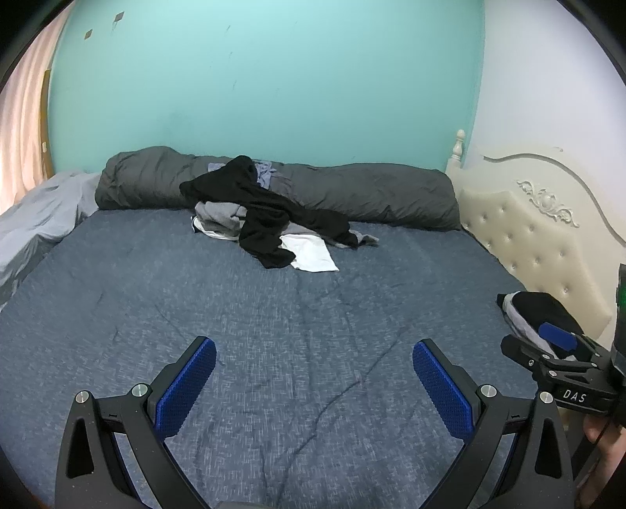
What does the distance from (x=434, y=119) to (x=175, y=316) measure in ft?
4.77

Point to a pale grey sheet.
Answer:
(38,219)

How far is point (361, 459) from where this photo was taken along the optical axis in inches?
11.70

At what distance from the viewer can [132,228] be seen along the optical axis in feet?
2.37

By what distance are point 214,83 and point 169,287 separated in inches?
39.51

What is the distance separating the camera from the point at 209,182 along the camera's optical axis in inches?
31.93

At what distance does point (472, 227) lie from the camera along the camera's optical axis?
3.476 ft

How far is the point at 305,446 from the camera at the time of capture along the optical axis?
1.033 feet

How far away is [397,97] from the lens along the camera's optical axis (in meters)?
0.97

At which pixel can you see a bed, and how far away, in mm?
[273,352], 461 mm

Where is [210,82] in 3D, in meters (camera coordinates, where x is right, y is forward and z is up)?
(-0.510, 0.841, 0.900)

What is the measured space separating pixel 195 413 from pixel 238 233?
57.3cm

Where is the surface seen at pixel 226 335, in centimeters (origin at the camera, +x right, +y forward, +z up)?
(-18.5, 47.2, -14.6)

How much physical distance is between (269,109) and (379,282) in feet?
3.11

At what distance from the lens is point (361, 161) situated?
3.825 ft

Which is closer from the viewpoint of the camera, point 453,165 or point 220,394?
point 220,394

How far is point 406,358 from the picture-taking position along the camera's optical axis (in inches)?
19.41

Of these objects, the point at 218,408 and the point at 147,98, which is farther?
the point at 147,98

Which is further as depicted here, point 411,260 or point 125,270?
point 411,260
